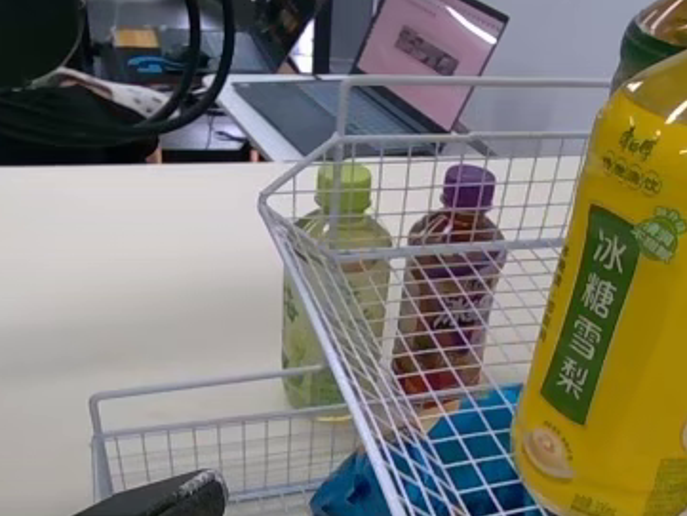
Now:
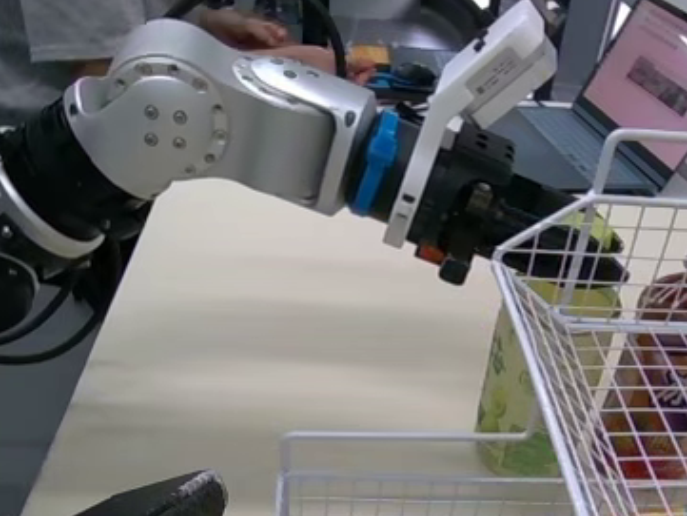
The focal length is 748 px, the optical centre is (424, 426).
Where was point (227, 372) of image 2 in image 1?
[27, 360]
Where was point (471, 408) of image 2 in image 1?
[275, 358]
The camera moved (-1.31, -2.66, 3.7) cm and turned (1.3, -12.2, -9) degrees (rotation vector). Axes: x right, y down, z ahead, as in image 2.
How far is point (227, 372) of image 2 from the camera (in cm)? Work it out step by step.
Same point in image 1: (27, 360)
Lens distortion: small
Without the rotation = (27, 360) rotated by (-1.3, 12.2, 9) degrees = (225, 337)
Shift in y = 337 - 372 = -35 px
Pixels from centre = 337 - 426 = -89 px
Depth = (focal length * move down - pixels from centre * move ahead) / shift = (748 * (-2.66) - (-89) * 3.7) / (-35) = (-1989.68 - (-329.3)) / (-35) = -1660.38 / (-35) = 47.4 cm
